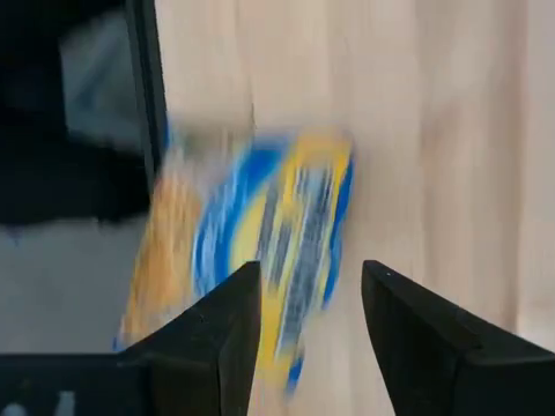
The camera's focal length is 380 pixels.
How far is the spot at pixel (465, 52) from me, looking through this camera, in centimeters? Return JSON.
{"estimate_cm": 19.6}
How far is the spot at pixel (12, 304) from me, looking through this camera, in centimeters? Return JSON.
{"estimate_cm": 118.7}
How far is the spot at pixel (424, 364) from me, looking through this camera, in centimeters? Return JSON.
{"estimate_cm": 7.1}
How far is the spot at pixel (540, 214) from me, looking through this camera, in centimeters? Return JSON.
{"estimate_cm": 19.7}
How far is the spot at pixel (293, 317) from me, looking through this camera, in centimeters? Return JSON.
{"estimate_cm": 19.0}
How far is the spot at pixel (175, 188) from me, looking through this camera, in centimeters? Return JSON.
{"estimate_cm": 20.5}
